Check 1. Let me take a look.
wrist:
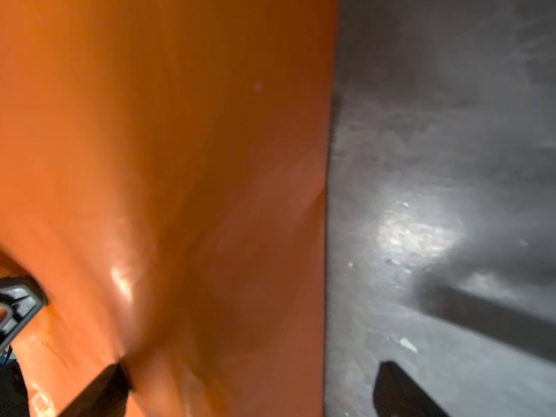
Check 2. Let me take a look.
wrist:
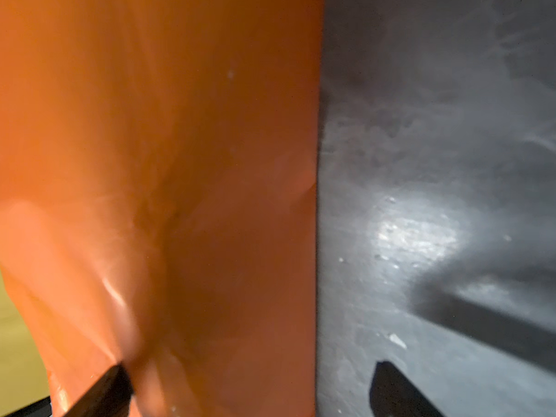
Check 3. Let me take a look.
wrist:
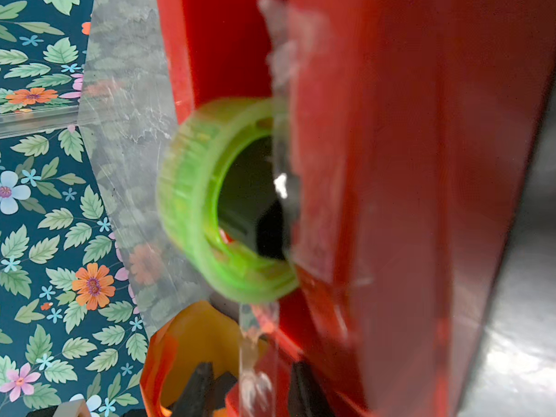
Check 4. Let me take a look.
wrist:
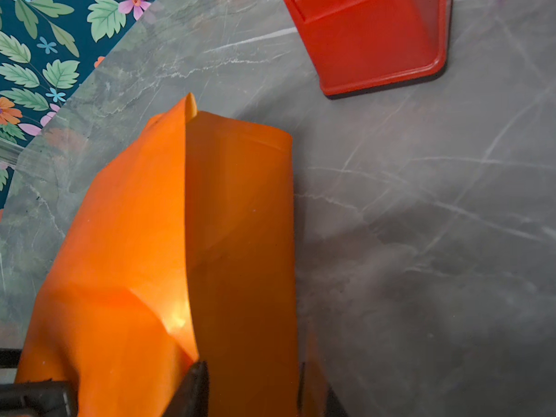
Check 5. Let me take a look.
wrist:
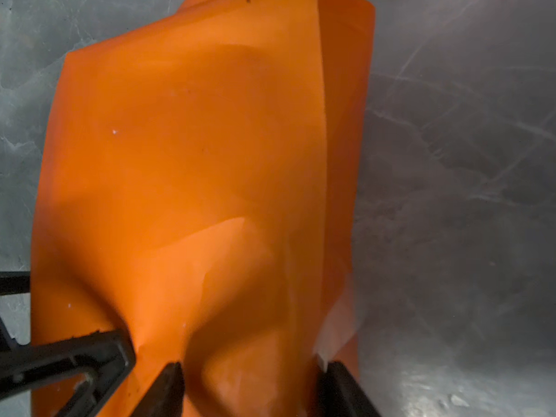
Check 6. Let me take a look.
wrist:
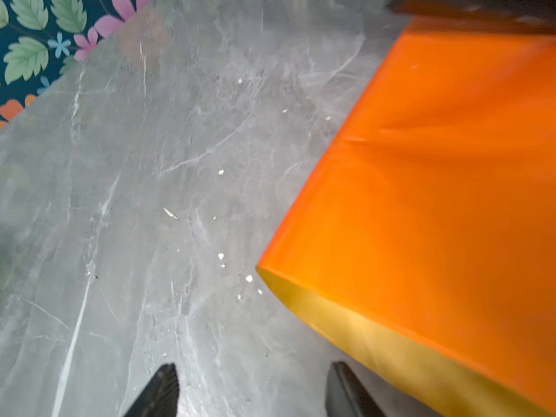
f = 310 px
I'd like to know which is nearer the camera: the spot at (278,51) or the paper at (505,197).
The paper at (505,197)
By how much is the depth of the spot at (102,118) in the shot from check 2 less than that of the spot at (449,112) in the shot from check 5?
7.3cm
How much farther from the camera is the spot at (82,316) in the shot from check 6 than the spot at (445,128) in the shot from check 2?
13.7cm
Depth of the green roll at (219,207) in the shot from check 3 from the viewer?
Approximately 5.5cm
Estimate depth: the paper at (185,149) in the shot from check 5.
Approximately 9.2cm
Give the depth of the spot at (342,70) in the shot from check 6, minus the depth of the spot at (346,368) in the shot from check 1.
12.9cm
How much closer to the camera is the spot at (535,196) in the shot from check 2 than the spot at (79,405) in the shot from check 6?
10.9cm
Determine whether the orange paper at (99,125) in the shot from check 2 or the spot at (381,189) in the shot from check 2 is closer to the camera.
The orange paper at (99,125) in the shot from check 2
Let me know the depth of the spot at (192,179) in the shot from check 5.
Approximately 9.1cm
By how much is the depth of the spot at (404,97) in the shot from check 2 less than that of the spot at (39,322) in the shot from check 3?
57.3cm
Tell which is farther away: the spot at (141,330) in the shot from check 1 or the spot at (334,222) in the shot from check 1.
The spot at (334,222) in the shot from check 1
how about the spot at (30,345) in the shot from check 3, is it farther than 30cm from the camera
Yep
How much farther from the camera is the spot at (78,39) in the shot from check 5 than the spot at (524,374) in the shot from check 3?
13.9cm
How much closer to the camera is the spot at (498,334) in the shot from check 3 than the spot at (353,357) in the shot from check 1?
3.5cm
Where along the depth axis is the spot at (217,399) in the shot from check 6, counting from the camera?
Approximately 17.0cm
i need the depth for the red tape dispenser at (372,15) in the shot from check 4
Approximately 12.6cm
